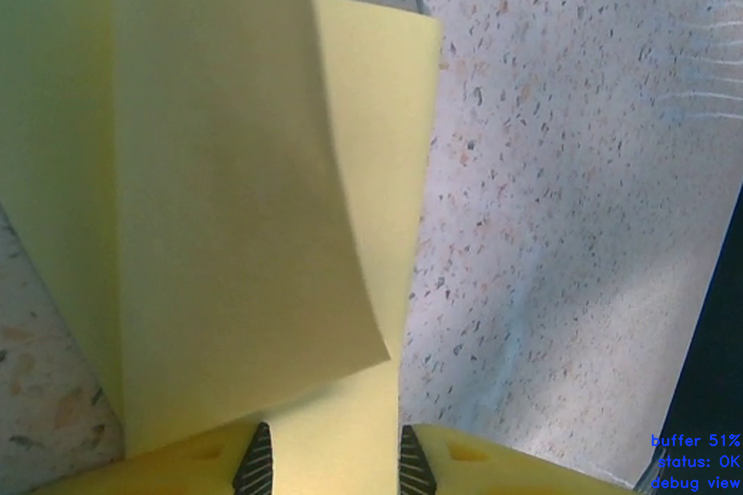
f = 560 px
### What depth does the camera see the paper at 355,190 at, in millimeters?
95 mm

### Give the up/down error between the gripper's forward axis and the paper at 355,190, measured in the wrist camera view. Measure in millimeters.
up by 38 mm

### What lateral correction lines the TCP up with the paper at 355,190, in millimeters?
right by 3 mm

